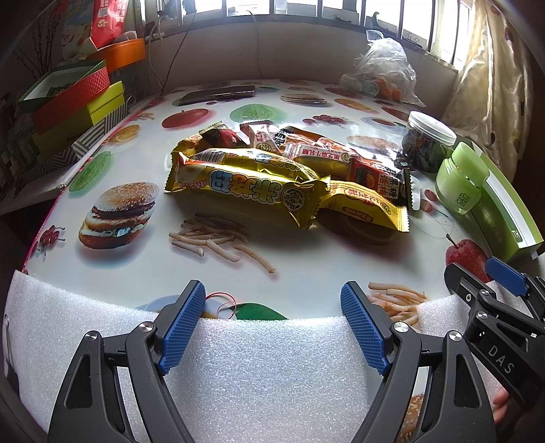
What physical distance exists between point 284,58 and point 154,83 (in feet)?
1.315

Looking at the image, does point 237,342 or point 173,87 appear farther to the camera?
point 173,87

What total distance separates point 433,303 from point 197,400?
0.505ft

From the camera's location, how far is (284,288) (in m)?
0.121

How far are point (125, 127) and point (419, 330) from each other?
50.0 cm

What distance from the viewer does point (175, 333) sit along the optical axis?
0.071 m

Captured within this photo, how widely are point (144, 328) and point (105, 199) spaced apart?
0.180 metres

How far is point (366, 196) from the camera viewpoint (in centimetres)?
14.3

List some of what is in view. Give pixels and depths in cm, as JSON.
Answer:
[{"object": "tabletop", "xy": [143, 259], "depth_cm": 13.0}, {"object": "white foam sheet", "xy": [259, 376], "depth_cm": 8.3}]

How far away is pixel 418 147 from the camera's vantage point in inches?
7.94

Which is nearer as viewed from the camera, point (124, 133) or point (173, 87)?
point (124, 133)

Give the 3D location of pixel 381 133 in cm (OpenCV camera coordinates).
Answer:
(16.7, -13.6, 27.3)

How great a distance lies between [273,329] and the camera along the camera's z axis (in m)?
0.100

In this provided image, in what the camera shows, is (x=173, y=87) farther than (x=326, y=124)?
Yes

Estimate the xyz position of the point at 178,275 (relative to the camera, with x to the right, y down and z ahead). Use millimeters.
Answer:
(-61, 35, 124)

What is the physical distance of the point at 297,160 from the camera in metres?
0.178

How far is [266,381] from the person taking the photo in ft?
0.265

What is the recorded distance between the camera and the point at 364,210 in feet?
0.464
